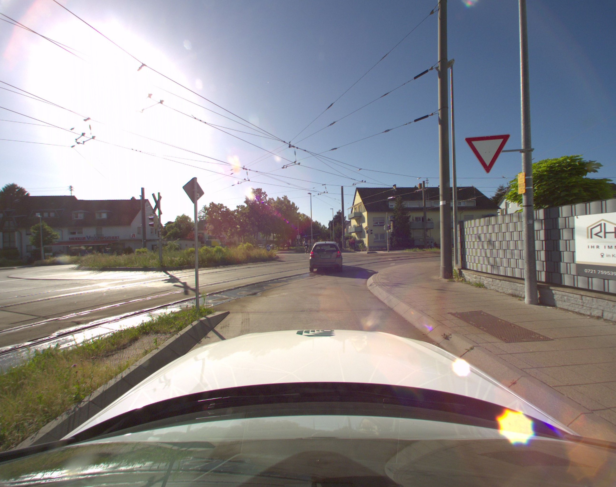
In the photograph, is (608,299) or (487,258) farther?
(487,258)

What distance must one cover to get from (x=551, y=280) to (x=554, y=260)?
38 cm

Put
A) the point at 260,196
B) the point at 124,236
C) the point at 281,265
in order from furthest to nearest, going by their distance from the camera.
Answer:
the point at 260,196 → the point at 124,236 → the point at 281,265

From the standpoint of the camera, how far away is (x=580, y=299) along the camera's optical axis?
385cm

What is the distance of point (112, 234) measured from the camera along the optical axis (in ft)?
130

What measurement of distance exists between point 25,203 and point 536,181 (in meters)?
69.2

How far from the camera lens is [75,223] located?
39079 millimetres

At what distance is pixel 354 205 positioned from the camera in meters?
42.2

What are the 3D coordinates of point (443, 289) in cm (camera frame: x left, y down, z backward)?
(-342, 123, -602)

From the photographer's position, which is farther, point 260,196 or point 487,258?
point 260,196

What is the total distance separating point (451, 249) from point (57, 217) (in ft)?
192

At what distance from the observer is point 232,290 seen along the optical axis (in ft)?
25.1

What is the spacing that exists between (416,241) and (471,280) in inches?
1384

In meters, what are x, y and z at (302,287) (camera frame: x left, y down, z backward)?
(0.33, 1.52, -7.77)

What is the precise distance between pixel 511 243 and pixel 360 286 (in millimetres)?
4157

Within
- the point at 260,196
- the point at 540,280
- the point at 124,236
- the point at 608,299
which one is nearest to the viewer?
the point at 608,299

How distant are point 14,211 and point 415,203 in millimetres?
70474

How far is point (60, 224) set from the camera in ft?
127

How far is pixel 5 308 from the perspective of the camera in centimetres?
599

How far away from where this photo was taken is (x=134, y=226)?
134 ft

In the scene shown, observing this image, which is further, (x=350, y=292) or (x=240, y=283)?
(x=240, y=283)

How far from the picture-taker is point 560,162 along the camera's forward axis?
19.7 feet

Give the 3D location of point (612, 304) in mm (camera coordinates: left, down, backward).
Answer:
(-4474, 916, -3432)
